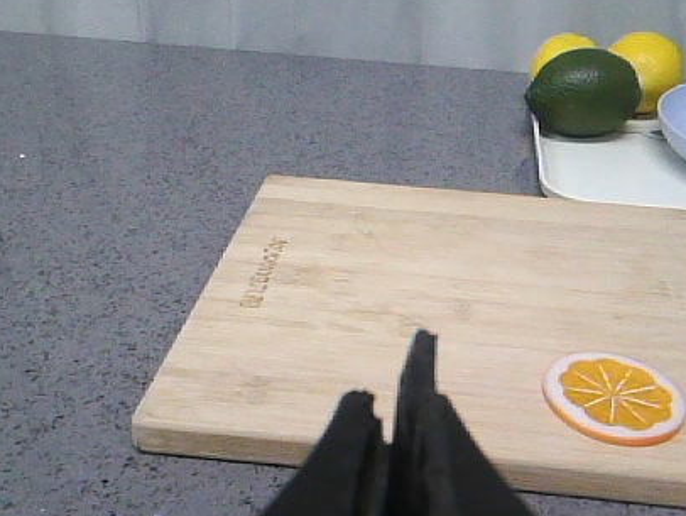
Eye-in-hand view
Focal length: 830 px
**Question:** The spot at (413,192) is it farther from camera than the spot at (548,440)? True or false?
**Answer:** True

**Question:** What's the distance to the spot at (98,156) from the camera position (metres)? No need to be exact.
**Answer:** Roughly 0.59 m.

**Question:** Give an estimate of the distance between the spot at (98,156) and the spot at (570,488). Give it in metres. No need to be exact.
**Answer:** Roughly 0.41 m.

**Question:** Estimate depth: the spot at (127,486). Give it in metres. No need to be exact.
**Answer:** 0.32 m.

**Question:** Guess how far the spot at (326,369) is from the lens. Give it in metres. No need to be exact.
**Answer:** 0.36 m, roughly.

